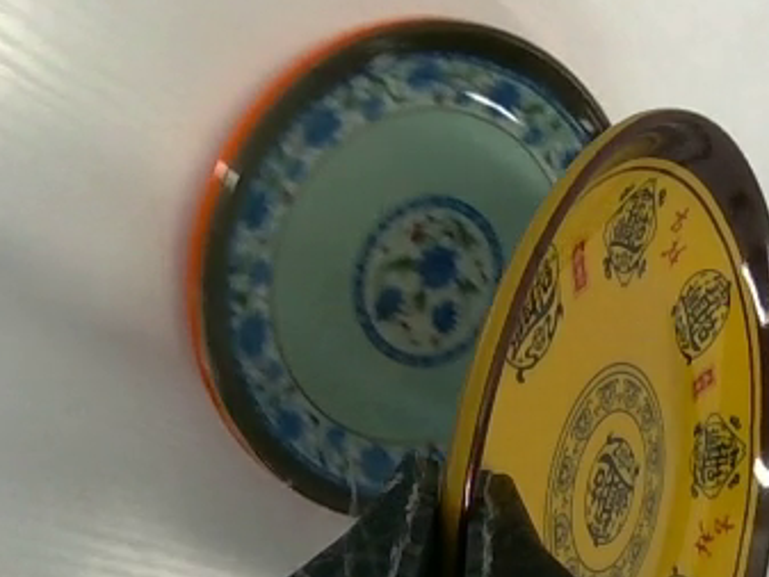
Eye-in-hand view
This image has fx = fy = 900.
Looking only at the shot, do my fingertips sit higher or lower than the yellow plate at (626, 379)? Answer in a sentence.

The fingertips are lower in the shot.

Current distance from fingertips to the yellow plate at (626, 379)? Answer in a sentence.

The distance from the fingertips to the yellow plate at (626, 379) is 0.059 meters.

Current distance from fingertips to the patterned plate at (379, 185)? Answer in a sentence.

The distance from the fingertips to the patterned plate at (379, 185) is 0.137 meters.

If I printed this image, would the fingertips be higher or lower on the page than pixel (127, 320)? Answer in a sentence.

The fingertips are lower in the image.

